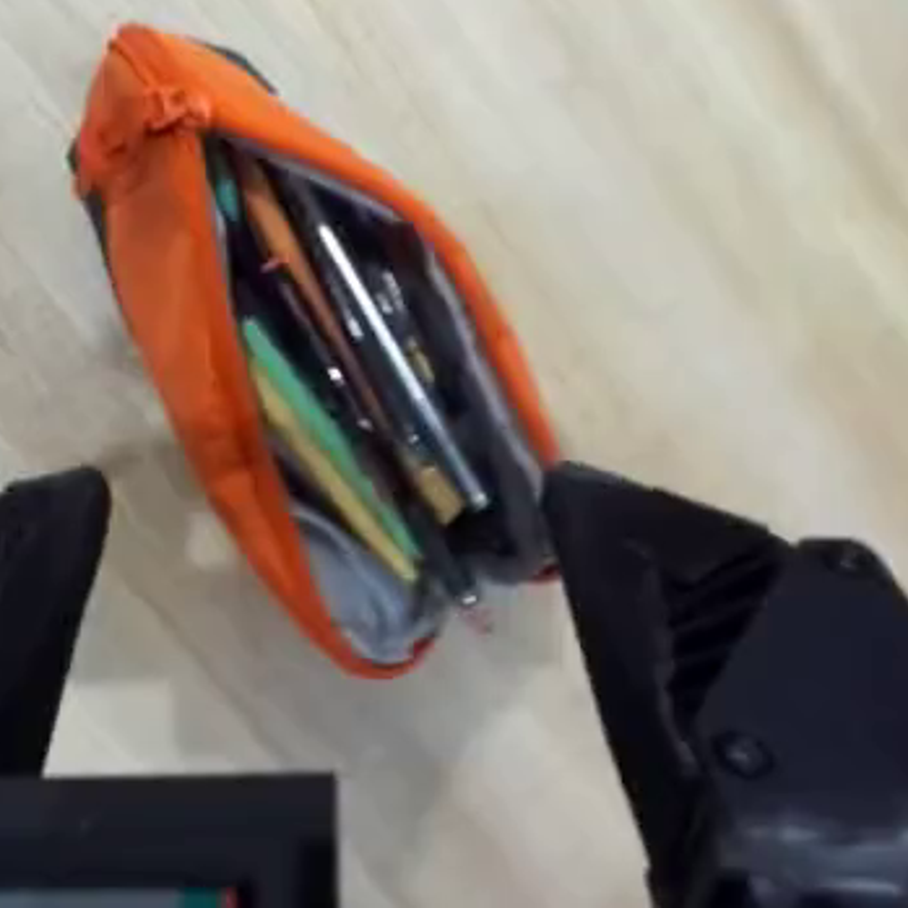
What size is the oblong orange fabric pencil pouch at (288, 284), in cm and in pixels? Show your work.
Real size ≈ 21.7 cm
Opposite edges: (149, 29), (463, 604)
Size in pixels = sqrt((463 - 149)^2 + (604 - 29)^2) = 655 px
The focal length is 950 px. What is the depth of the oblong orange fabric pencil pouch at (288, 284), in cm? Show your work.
Depth = focal length * real size / size in pixels = 950 * 21.7 / 655 = 31.5 cm
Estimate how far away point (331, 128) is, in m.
0.370
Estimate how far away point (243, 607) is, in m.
0.364
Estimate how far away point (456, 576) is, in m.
0.331
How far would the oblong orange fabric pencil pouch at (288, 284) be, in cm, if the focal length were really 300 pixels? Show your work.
Depth = focal length * real size / size in pixels = 300 * 21.7 / 655 = 9.9 cm
